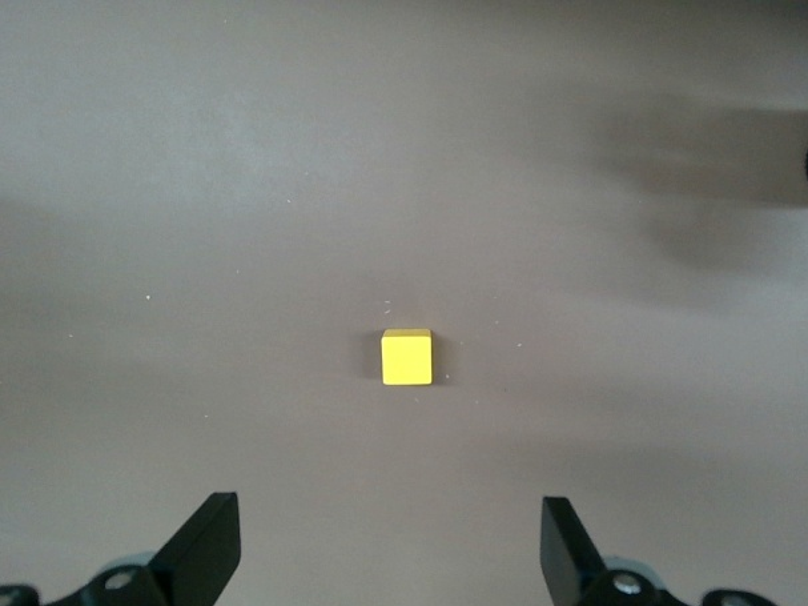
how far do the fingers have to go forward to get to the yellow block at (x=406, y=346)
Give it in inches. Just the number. 14.2
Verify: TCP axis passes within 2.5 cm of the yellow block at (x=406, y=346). Yep.
